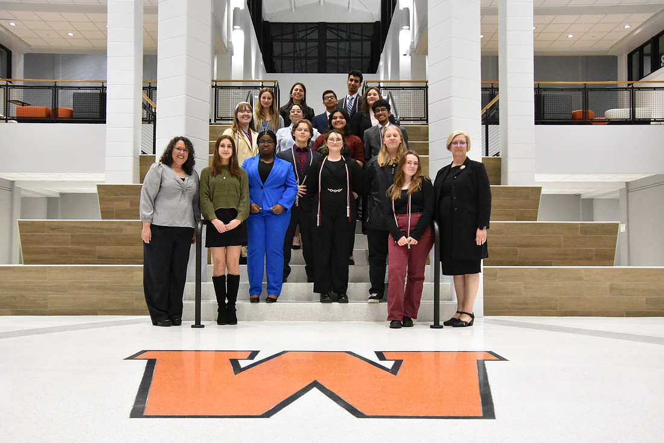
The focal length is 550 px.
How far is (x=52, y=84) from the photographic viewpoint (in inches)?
714

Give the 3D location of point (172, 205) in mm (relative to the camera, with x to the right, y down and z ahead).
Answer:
(-1309, -129, 4539)

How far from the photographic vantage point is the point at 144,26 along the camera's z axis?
15328mm

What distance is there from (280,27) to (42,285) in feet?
66.1

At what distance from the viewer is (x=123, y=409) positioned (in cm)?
223

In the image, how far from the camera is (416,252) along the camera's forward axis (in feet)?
14.8

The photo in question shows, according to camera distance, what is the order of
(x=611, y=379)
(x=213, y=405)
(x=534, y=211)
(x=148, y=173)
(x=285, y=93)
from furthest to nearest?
(x=285, y=93)
(x=534, y=211)
(x=148, y=173)
(x=611, y=379)
(x=213, y=405)

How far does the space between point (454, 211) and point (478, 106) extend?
5.25 feet

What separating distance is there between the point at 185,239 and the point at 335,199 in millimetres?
1308

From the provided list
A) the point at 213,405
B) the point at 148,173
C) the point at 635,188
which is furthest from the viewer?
the point at 635,188

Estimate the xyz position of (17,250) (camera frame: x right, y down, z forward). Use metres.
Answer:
(-8.85, 0.82, 15.60)

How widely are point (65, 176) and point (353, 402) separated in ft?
41.7

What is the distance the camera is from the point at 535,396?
2441 mm

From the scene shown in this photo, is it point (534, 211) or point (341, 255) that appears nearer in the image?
point (341, 255)

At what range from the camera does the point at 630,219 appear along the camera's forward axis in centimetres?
1515

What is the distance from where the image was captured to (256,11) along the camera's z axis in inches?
786

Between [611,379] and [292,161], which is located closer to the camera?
[611,379]

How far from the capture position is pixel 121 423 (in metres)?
2.06

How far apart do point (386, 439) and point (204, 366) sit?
4.53 feet

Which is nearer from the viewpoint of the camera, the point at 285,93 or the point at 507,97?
the point at 507,97

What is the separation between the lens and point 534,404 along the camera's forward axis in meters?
2.32

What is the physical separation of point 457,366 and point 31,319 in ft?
13.2

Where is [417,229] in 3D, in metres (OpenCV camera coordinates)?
(0.69, 0.06, 4.45)
